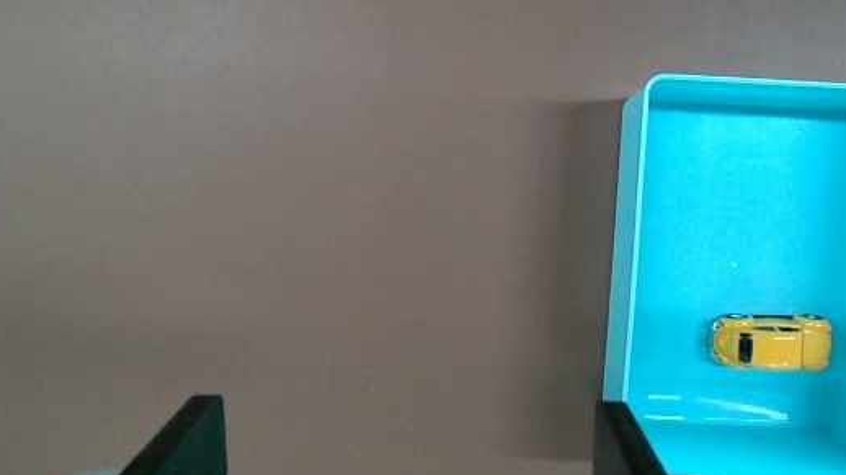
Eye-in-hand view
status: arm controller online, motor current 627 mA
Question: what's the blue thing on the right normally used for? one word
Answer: storage

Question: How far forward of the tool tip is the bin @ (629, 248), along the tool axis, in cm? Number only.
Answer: 32.3

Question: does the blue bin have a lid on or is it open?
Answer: open, no lid

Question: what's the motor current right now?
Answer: the motor current is 627 mA.

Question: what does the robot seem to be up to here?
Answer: moving a toy into or out of a bin

